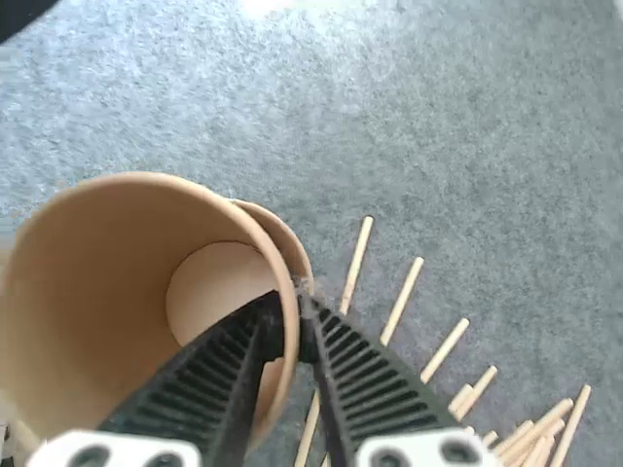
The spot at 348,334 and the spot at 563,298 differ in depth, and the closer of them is the spot at 348,334.
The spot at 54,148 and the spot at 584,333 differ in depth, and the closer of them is the spot at 54,148.
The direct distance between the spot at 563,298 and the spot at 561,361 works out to 4.5 cm.
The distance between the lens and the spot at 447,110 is 34.0 cm.
